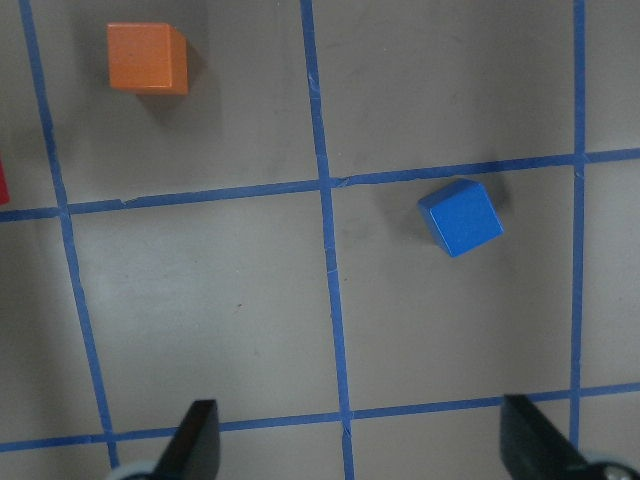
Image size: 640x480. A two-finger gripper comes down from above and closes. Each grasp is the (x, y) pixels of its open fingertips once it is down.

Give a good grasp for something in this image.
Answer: [[141, 115], [166, 9]]

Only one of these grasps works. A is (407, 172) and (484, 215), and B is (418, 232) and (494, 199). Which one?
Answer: B

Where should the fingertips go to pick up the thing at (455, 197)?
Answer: [[420, 233], [492, 197]]

